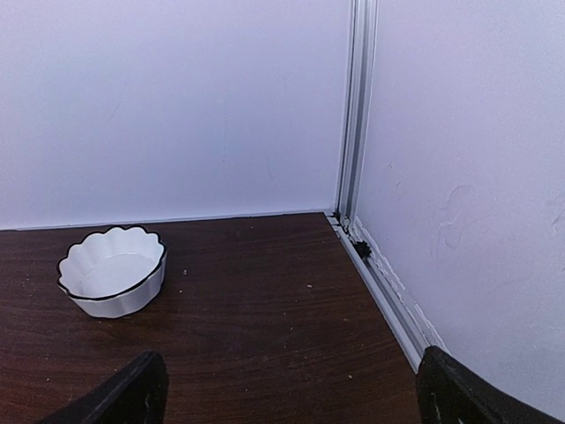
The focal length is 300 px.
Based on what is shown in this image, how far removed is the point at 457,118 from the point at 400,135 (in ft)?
0.38

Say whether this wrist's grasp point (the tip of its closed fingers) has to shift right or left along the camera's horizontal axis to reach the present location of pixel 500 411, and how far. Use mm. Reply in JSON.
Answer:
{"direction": "right", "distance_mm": 50}

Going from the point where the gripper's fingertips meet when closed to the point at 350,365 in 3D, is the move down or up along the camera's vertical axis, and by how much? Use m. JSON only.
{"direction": "down", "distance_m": 0.090}

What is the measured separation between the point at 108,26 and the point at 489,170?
1.728ft

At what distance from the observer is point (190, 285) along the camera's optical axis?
1.114ft

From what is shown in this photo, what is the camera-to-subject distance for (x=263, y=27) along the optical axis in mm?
392

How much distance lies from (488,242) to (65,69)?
1.982 ft

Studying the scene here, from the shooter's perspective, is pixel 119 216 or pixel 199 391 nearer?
pixel 199 391

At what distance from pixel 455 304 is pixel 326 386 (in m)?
0.16

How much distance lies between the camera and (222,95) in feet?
1.40

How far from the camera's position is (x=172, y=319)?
290 mm

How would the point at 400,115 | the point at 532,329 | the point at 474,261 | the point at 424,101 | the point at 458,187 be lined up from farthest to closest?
the point at 400,115 → the point at 424,101 → the point at 458,187 → the point at 474,261 → the point at 532,329

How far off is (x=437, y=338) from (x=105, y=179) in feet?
1.78

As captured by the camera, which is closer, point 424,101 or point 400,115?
point 424,101

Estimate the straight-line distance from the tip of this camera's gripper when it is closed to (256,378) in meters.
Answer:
0.17

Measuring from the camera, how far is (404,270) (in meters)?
0.38

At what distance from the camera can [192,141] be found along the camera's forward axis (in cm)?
44.7

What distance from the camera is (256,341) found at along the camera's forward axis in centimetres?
27.3

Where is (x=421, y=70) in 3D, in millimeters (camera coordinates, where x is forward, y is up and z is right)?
(308, 167, 161)

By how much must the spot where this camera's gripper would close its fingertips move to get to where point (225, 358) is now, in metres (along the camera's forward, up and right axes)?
(0.161, -0.084, -0.059)

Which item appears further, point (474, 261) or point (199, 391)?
point (474, 261)

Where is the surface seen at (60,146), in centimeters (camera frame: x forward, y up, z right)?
(39.8, 10.7, -38.1)

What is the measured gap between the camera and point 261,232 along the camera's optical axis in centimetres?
45.1

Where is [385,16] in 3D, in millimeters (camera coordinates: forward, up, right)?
(361, 285, 145)

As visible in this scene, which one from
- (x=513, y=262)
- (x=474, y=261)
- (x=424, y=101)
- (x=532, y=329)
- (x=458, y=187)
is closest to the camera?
(x=532, y=329)

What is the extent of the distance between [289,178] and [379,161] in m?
0.15

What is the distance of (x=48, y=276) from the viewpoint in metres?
0.32
